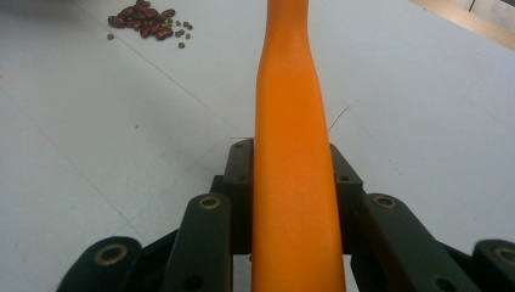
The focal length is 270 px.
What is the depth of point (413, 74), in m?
0.255
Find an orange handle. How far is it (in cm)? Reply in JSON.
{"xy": [298, 262], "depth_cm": 6.4}
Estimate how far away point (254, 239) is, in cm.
7.0
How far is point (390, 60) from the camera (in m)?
0.262
